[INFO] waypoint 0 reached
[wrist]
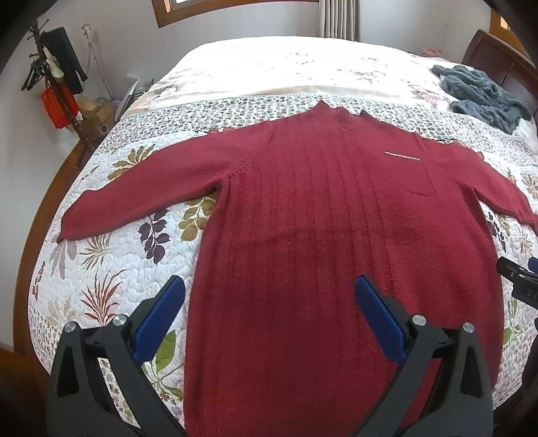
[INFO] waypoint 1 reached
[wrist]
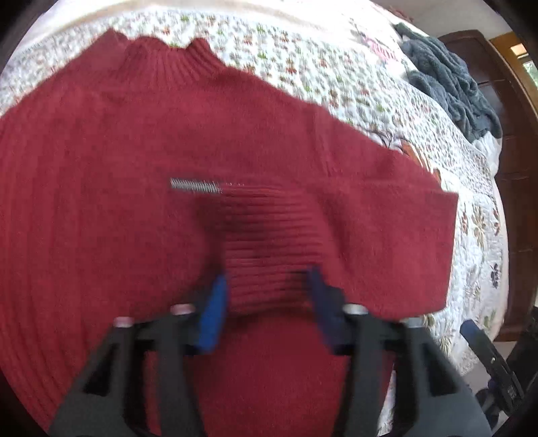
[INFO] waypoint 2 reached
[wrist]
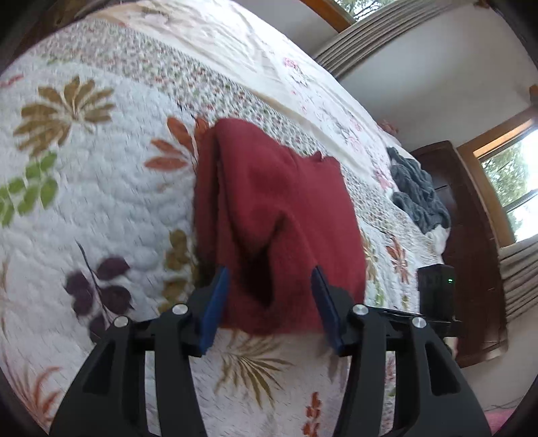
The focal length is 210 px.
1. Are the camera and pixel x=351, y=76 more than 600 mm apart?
yes
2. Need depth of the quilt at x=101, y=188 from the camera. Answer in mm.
132 mm
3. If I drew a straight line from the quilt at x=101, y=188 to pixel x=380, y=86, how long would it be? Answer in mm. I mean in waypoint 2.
2022 mm
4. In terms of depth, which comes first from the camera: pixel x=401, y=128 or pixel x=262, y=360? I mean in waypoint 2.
pixel x=262, y=360
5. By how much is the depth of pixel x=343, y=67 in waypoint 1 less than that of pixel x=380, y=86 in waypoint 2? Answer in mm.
1137 mm
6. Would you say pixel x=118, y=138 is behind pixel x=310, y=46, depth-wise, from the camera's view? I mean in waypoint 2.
no
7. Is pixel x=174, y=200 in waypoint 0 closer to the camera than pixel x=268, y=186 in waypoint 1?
no
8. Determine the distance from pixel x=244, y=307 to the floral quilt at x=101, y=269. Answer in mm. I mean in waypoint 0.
239 mm
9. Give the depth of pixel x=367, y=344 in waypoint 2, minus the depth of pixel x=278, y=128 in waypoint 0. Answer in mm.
-321 mm
